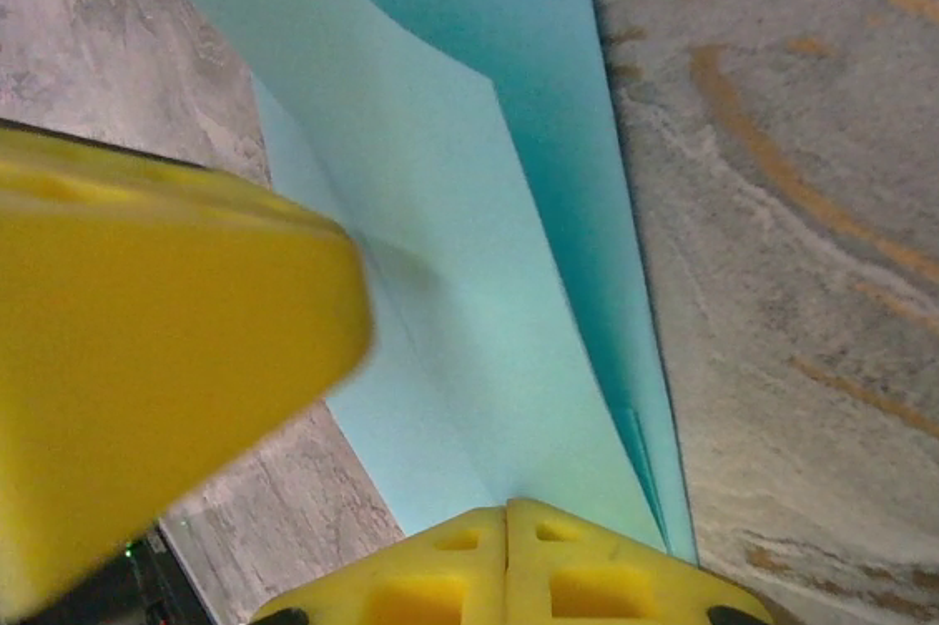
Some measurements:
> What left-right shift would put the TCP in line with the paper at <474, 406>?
Left by 0.2 inches.
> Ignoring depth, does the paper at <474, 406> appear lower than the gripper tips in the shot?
No.
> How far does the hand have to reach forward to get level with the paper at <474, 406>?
About 0.4 inches.
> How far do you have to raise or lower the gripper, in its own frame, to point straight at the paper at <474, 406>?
Up by 0.6 inches.
